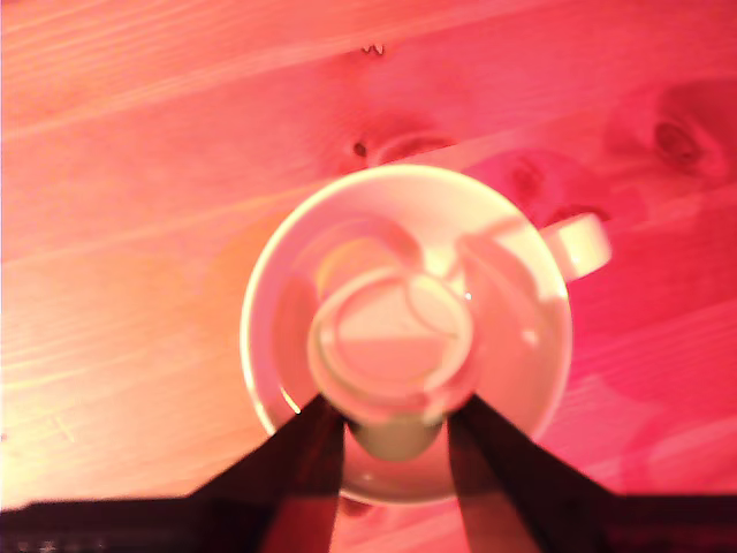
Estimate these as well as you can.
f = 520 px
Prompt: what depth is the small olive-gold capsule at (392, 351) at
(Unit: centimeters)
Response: 10.2 centimeters

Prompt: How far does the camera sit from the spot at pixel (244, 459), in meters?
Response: 0.090 meters

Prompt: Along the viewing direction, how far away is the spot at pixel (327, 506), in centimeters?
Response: 10.2 centimeters

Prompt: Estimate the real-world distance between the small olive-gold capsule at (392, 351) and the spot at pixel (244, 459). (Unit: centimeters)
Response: 3.3 centimeters

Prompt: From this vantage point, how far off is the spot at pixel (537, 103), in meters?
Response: 0.216 meters

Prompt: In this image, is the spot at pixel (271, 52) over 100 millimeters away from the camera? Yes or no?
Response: yes

